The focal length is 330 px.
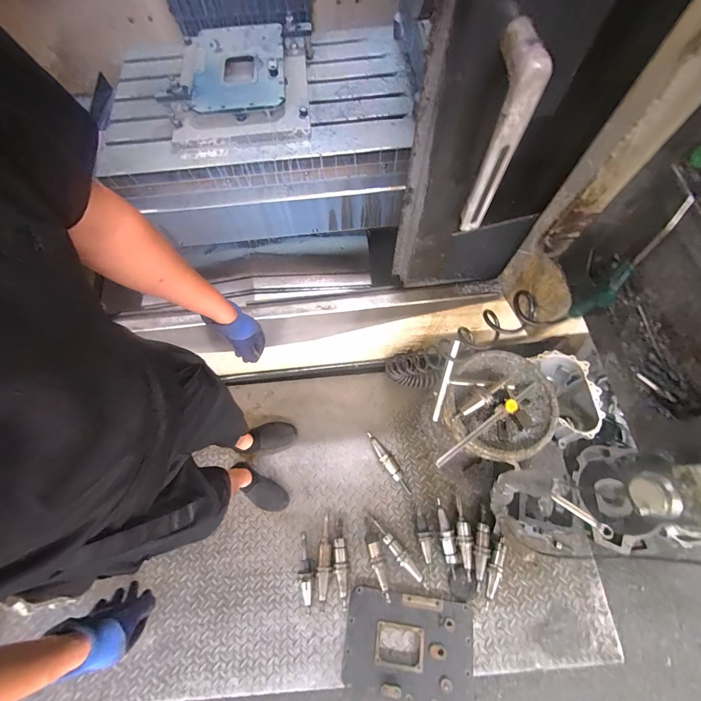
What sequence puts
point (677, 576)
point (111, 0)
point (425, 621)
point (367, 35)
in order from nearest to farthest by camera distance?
point (425, 621), point (367, 35), point (677, 576), point (111, 0)

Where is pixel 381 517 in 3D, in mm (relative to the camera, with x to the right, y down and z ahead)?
(107, 571, 1116)

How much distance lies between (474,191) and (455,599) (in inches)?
44.99

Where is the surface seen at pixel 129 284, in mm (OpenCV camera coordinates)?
(-297, -89, 440)

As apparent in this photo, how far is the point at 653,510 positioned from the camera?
0.416 m

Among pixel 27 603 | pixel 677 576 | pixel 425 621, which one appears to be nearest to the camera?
pixel 27 603

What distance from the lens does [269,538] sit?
1103 millimetres

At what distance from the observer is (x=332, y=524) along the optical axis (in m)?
1.108

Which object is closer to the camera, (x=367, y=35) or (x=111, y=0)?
(x=367, y=35)

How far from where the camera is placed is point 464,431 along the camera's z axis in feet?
2.936

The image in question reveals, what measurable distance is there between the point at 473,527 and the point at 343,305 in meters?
0.842

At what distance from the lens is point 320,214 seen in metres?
1.068

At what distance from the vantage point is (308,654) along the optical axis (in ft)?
3.213

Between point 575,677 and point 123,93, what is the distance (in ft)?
8.091

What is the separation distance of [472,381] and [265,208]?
814mm

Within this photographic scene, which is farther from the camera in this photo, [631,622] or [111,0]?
[111,0]

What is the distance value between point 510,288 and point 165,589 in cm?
138.1

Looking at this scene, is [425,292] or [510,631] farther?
[510,631]

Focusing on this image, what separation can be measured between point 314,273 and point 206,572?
3.513 feet

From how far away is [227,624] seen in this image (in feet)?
3.323

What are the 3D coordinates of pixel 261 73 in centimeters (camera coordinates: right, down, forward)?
(-26.1, -81.3, 95.7)

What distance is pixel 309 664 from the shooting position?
96.9cm

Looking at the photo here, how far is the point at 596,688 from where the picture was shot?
1134 millimetres
